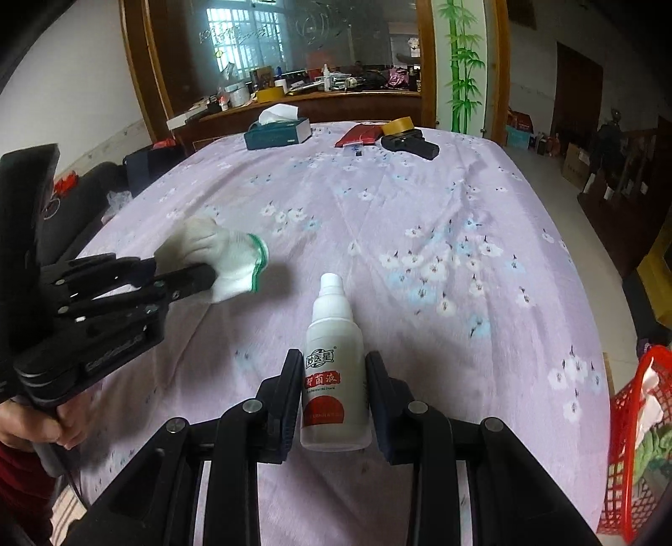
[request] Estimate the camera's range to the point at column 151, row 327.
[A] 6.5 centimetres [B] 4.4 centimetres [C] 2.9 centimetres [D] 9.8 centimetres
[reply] D
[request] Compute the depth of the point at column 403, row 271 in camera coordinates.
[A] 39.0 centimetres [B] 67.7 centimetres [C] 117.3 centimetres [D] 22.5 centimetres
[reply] D
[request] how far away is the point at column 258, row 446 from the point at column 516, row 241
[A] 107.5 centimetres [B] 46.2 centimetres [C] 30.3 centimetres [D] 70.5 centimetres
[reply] C
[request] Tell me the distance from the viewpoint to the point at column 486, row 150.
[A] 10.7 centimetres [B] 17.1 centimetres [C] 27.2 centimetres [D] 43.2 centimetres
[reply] D
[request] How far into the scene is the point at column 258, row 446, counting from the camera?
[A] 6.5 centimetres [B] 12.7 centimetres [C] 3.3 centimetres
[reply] A
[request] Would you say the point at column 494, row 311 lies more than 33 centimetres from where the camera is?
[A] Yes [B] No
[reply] B
